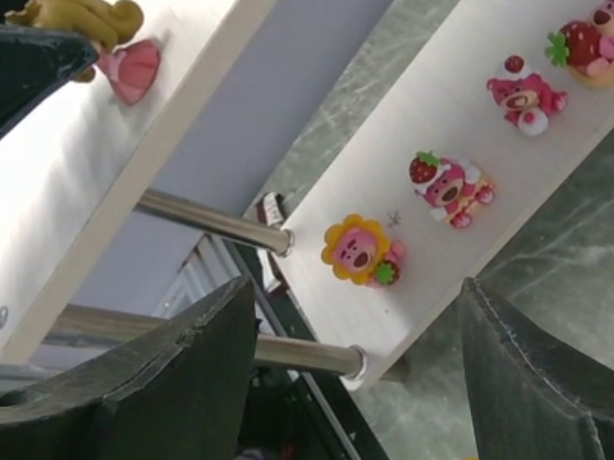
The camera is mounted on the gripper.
Which sits in front relative to the camera, the spot at (486, 331) or the spot at (367, 316)?

The spot at (486, 331).

From where the camera is, is the spot at (107, 300) the more distant one compared to the spot at (527, 47)?

Yes.

Does the spot at (130, 402) fall at a range of less than 4.7 inches from the camera?

Yes.

Please compute the straight-line distance between the spot at (63, 381) and the spot at (107, 300). In inches, please.

31.6 inches.

I'd like to know the distance between the spot at (527, 47) and the spot at (611, 83). In inches, please.

3.4 inches.

Estimate the distance from the camera to the spot at (611, 83). In inches, please.

16.1 inches.

i need the depth for the spot at (63, 381)
In inches, please.

3.5 inches.

